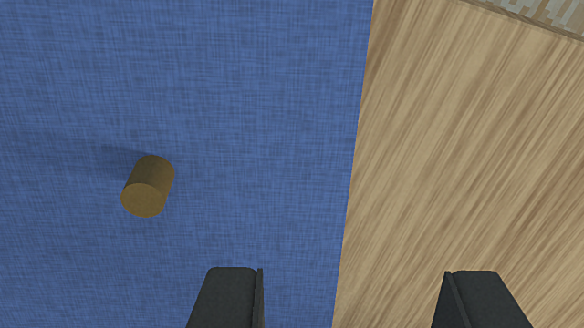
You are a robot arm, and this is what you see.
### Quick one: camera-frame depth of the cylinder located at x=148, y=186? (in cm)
around 27.1 cm

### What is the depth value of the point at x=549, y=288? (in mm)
around 367 mm

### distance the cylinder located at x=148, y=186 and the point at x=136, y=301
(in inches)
around 5.6 in

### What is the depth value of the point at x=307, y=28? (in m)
around 0.252 m

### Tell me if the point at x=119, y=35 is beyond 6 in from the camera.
yes

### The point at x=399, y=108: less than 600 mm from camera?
yes

